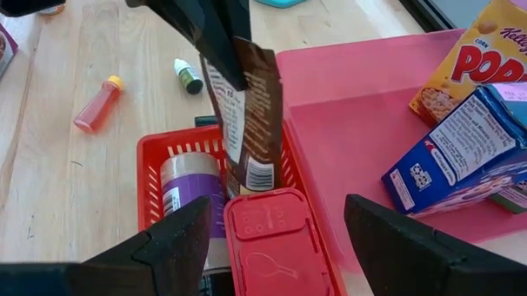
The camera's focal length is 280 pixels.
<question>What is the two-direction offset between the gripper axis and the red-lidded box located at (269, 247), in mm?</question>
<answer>1 millimetre to the left, 38 millimetres down</answer>
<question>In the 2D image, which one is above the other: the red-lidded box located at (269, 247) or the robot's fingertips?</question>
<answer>the robot's fingertips</answer>
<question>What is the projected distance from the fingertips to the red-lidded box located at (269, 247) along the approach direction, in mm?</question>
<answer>about 23 millimetres</answer>
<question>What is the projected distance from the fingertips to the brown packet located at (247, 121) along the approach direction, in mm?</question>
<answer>about 60 millimetres</answer>
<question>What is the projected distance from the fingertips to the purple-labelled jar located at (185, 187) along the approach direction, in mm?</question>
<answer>about 83 millimetres</answer>
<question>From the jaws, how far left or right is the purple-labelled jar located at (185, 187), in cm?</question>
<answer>5.6 centimetres to the left</answer>
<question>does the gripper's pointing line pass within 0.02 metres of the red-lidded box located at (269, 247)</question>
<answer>no</answer>
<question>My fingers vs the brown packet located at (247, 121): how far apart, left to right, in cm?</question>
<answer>1.2 centimetres to the left</answer>
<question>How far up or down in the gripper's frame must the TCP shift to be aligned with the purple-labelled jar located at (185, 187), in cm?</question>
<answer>3.3 centimetres down</answer>
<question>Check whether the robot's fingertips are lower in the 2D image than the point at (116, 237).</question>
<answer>no</answer>
